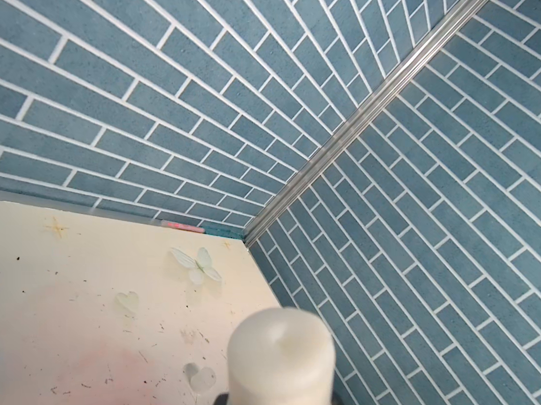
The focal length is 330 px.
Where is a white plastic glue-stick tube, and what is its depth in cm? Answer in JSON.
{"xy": [283, 357], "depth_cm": 6.6}
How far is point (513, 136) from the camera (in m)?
0.630
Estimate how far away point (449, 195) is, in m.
0.675
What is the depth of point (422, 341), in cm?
66.7
